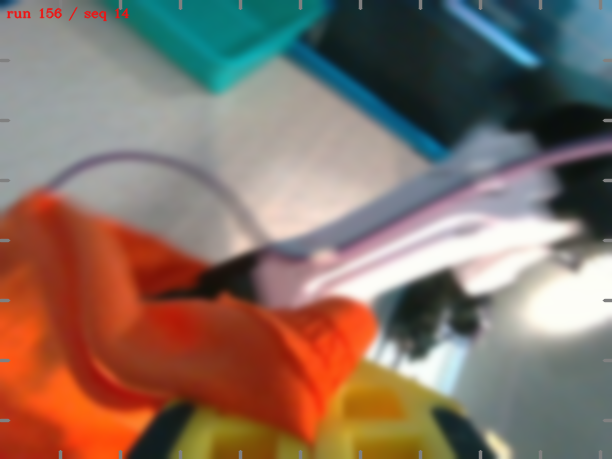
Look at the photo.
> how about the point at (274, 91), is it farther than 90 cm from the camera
No
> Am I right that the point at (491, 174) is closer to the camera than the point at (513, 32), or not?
Yes
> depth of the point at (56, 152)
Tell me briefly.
Maybe 48.3 cm.
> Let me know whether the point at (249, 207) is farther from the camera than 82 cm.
No
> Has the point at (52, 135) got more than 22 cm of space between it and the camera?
Yes
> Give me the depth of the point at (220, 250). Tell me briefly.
Around 49.9 cm.
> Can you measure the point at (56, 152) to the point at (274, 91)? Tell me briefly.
Approximately 35.0 cm.
